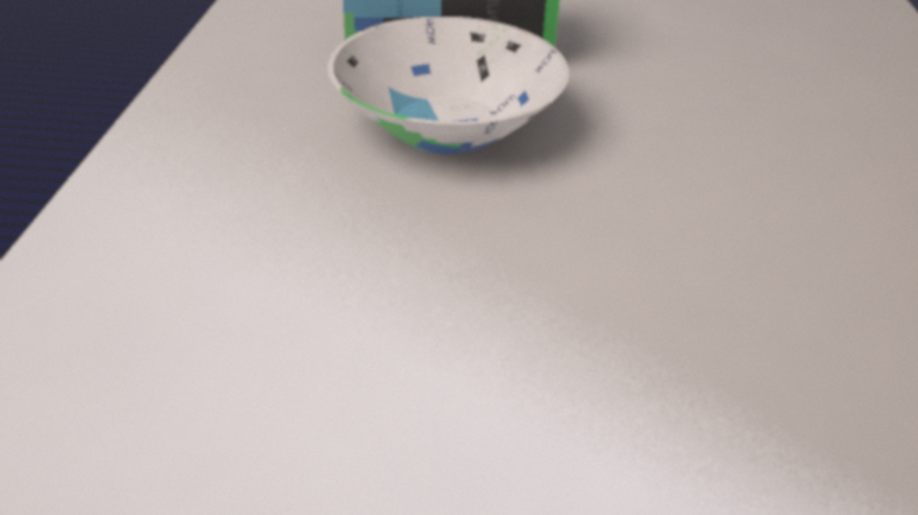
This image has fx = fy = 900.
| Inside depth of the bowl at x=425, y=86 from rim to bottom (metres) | 0.04 meters |
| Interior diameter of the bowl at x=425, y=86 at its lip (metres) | 0.13 meters |
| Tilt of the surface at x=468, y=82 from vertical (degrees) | 45° |
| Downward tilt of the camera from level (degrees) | 38° |
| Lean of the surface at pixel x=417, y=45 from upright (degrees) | 41° |
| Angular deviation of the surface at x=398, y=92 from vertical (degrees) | 45° |
